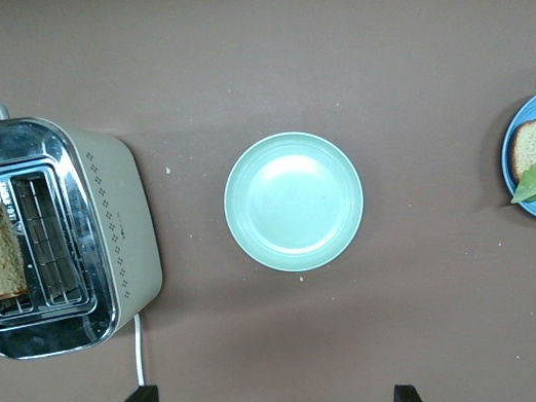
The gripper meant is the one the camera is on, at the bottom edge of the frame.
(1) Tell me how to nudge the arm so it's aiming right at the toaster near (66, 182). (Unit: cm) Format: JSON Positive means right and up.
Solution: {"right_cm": -23.0, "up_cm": 10.2}
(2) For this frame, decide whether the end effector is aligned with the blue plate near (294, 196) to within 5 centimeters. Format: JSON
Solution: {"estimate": false}
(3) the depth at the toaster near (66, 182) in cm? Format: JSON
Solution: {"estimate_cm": 40.0}
